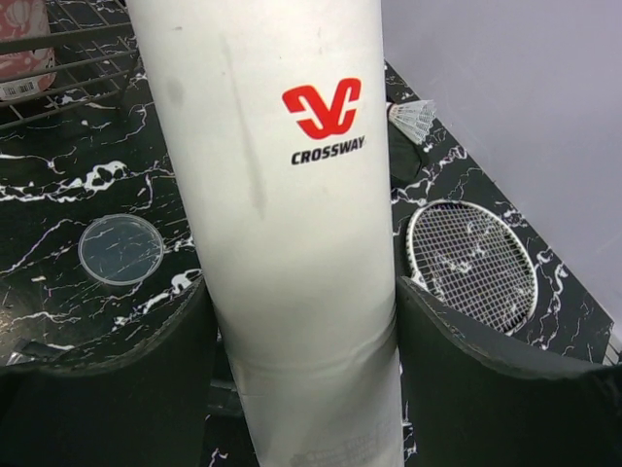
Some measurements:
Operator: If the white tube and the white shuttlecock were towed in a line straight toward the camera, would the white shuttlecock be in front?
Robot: no
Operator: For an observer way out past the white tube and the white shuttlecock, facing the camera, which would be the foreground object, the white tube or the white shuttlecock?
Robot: the white shuttlecock
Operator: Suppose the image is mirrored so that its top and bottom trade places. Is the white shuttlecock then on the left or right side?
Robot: right
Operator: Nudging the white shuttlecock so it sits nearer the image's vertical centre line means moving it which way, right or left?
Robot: left
